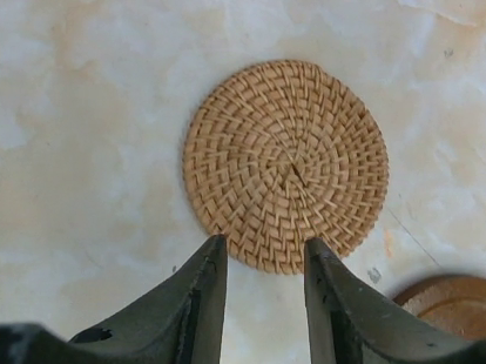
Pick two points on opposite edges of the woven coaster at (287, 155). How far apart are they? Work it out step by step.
Real size ≈ 9.9 cm
Opposite edges: (211, 93), (360, 242)
Size in the image = sqrt((360 - 211)^2 + (242 - 93)^2) = 211 px
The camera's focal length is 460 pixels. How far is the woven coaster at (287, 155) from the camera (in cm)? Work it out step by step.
Distance from the camera = focal length * real size / size in the image = 460 * 9.9 / 211 = 21.6 cm
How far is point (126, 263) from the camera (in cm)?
20.1
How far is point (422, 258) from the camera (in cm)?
23.1
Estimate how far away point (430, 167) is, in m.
0.233
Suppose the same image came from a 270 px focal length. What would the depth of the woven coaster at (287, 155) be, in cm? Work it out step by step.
Distance from the camera = focal length * real size / size in the image = 270 * 9.9 / 211 = 12.7 cm
